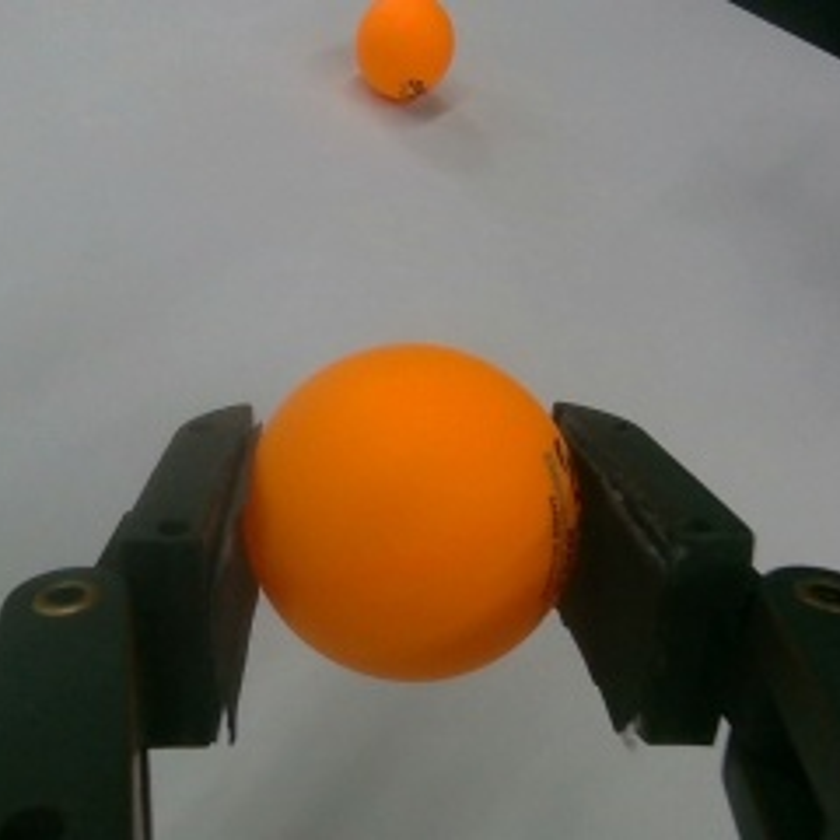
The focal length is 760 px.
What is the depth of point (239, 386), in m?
0.220
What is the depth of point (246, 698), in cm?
16.9
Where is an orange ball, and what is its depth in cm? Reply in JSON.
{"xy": [407, 519], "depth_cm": 6.9}
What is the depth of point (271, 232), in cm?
26.0
